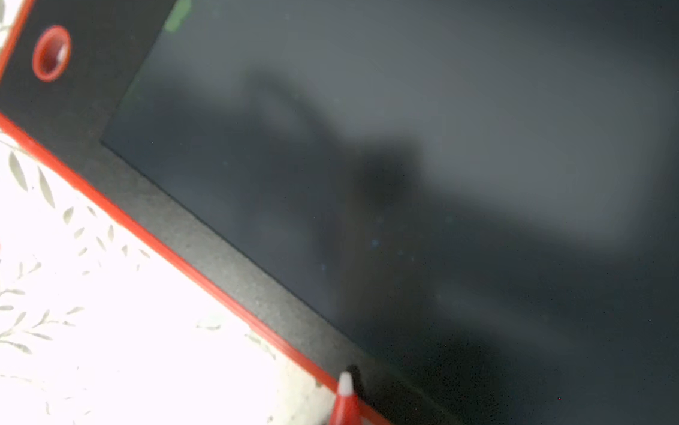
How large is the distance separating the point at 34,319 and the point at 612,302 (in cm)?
13.3

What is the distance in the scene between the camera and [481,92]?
0.273 ft

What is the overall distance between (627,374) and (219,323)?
0.295 ft

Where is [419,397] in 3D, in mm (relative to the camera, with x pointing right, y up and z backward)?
(18, -39, -88)

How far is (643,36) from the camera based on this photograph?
0.256ft

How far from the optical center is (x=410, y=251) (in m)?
0.087

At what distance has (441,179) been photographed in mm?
85

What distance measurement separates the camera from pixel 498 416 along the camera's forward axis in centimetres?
8.6

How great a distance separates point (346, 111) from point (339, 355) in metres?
0.050

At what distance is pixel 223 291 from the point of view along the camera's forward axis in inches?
3.63

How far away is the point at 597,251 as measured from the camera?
0.268ft

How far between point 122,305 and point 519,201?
0.093 meters

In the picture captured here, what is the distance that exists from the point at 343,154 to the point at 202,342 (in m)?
0.052

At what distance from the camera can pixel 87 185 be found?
0.094m

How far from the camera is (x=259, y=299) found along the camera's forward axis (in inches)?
3.60

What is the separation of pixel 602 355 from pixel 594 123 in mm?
45

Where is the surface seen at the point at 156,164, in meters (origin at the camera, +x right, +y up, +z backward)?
(-0.041, 0.010, -0.092)

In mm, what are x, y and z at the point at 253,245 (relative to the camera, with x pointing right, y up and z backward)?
(-19, -7, -91)
